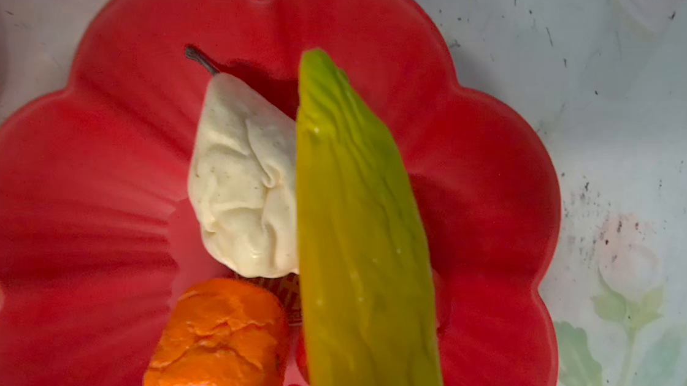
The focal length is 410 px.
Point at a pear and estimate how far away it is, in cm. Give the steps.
Pixel: (243, 190)
Opposite edges: (239, 80), (244, 276)
Size in the image = √((244 - 239)² + (276 - 80)²) = 196 px
True size ≈ 7.9 cm
Distance = focal length × true size / size in the image = 410 × 7.9 / 196 = 16.5 cm
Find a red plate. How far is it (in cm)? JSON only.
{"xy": [65, 208], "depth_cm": 19.2}
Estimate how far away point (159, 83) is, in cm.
19.2
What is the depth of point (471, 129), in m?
0.179
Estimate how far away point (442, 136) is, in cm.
18.8
